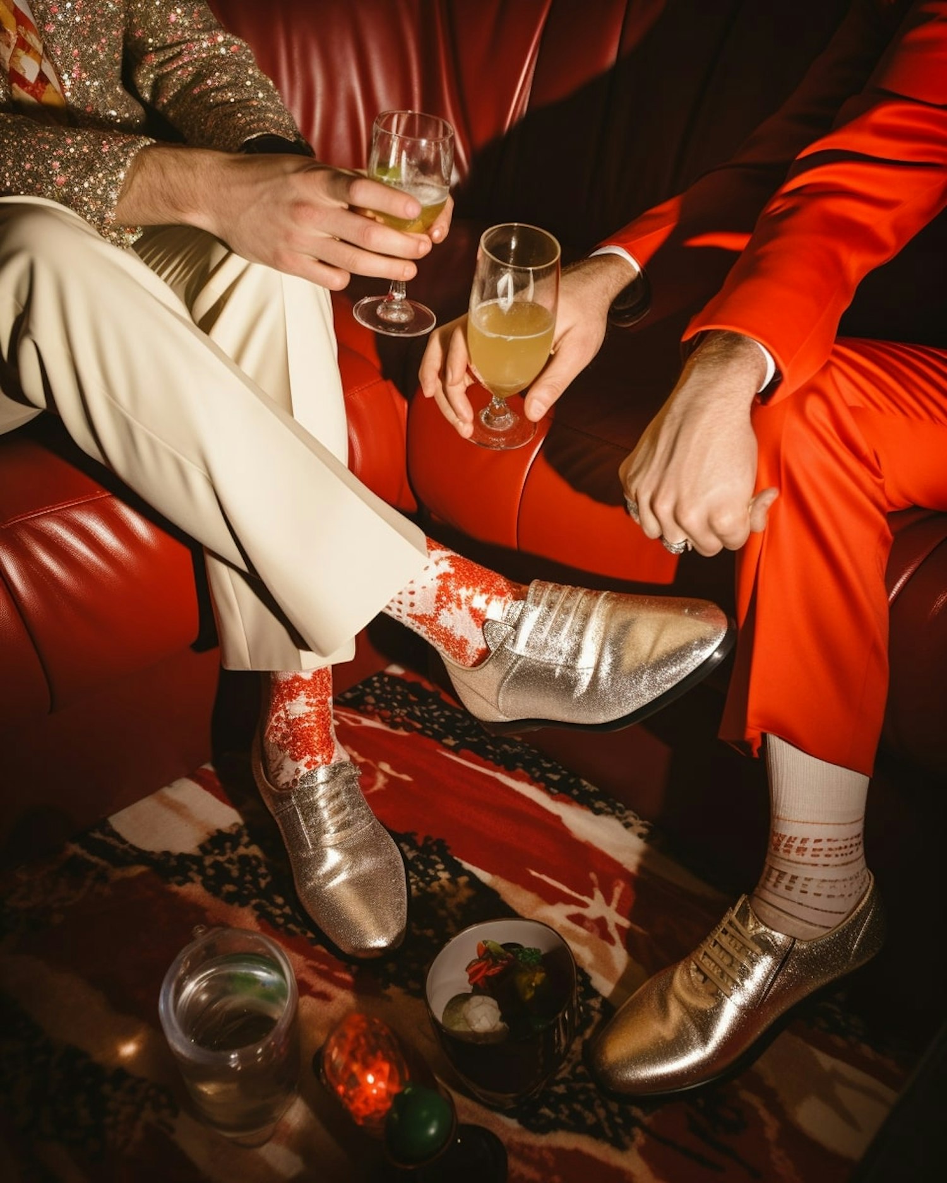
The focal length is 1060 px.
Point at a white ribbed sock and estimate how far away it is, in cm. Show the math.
Location: (810, 842)
Edges: (807, 939), (812, 757)
Apparent size = √((812 - 807)² + (939 - 757)²) = 182 px
True size ≈ 13.4 cm
Distance from the camera = focal length · true size / apparent size = 1060 · 13.4 / 182 = 78.0 cm
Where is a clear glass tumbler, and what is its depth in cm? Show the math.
Location: (235, 1029)
Edges: (218, 930), (251, 1145)
Apparent size = √((251 - 218)² + (1145 - 930)²) = 218 px
True size ≈ 14.7 cm
Distance from the camera = focal length · true size / apparent size = 1060 · 14.7 / 218 = 71.5 cm
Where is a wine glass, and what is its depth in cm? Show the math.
Location: (422, 178)
Edges: (393, 336), (416, 111)
Apparent size = √((416 - 393)² + (336 - 111)²) = 226 px
True size ≈ 18.9 cm
Distance from the camera = focal length · true size / apparent size = 1060 · 18.9 / 226 = 88.6 cm
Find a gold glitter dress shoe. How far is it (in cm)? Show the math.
Location: (723, 1000)
Edges: (596, 1078), (880, 908)
Apparent size = √((880 - 596)² + (1078 - 908)²) = 331 px
True size ≈ 24.6 cm
Distance from the camera = focal length · true size / apparent size = 1060 · 24.6 / 331 = 78.8 cm
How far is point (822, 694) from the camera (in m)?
0.742
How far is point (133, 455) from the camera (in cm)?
75.8
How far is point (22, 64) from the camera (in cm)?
92.7
